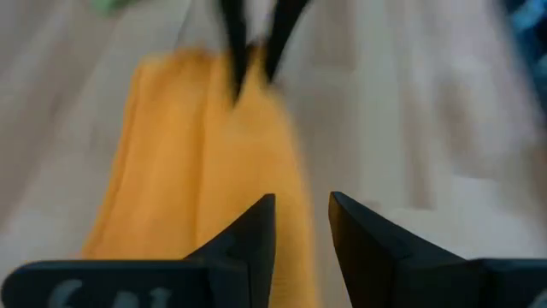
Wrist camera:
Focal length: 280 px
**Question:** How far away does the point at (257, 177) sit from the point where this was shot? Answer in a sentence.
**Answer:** It's roughly 6.4 in from the lens.

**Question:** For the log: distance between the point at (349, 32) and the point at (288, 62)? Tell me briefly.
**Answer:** About 2.6 in.

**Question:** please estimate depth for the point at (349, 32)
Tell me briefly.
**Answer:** 9.1 in.

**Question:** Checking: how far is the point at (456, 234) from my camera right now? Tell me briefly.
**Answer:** Somewhere near 6.4 in.

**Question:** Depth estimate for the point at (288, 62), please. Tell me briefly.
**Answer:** 8.2 in from the camera.

